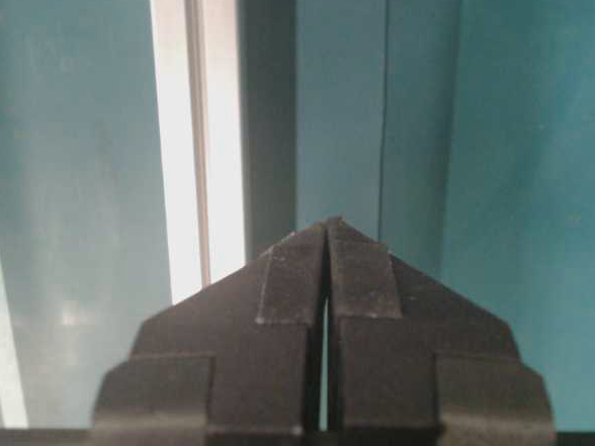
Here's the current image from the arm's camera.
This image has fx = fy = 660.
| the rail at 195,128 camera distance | 24 centimeters |
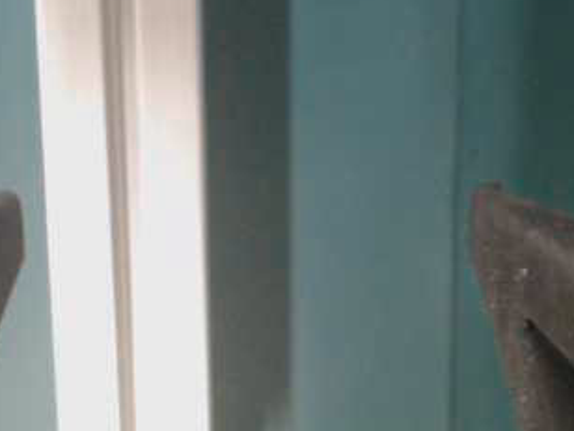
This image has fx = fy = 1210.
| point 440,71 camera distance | 28 centimeters |
